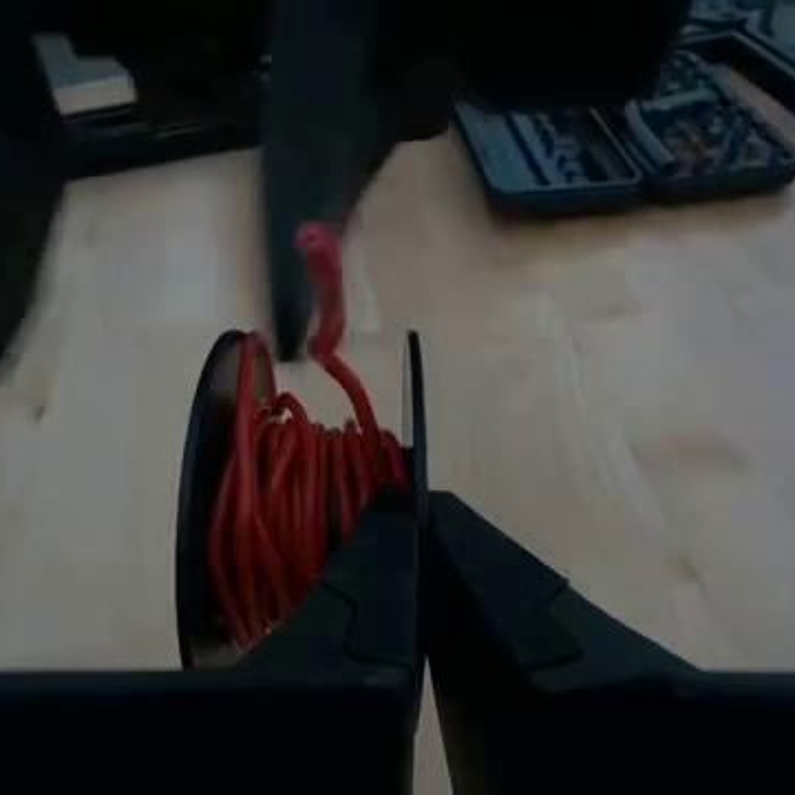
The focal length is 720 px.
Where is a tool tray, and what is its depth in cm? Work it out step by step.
Pixel: (570, 162)
Endpoints: (473, 157), (757, 117)
Apparent span = √((757 - 473)² + (157 - 117)²) = 287 px
True span ≈ 17.4 cm
Depth = focal length · true span / apparent span = 720 · 17.4 / 287 = 43.7 cm
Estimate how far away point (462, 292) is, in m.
0.381
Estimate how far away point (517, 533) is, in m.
0.277
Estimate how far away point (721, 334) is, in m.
0.337
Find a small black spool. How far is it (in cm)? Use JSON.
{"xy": [202, 637], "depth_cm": 10.7}
